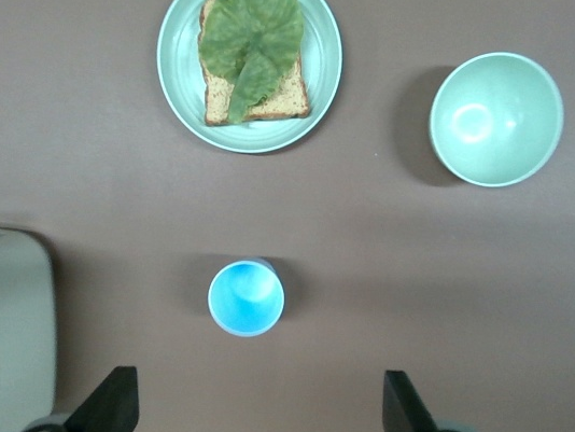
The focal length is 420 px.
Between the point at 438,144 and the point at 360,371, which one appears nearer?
the point at 438,144

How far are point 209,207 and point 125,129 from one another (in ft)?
0.430

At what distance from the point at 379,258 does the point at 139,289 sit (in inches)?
11.53

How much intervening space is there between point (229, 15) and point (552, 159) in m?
0.400

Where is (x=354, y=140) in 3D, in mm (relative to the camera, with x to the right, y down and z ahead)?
(78, -87, 486)

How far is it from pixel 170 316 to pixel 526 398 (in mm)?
456

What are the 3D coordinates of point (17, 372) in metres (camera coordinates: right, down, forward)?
(-0.278, 0.161, 0.419)

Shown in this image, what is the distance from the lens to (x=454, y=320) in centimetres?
50.3

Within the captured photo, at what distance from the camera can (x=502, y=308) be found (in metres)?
0.502

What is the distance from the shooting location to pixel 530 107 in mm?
452

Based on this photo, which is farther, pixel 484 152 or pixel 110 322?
pixel 110 322

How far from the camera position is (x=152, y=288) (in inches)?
19.80

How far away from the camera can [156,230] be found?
49.7 cm

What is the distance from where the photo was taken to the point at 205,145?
0.488m

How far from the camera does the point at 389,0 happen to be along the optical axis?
47.3 centimetres

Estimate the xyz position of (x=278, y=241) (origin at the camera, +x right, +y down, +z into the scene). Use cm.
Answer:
(-1.1, 3.1, 49.8)

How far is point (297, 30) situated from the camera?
44.7cm

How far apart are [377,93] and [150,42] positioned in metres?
0.263

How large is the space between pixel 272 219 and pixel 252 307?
107 millimetres

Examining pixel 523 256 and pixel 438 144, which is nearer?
pixel 438 144

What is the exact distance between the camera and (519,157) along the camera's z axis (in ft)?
1.493
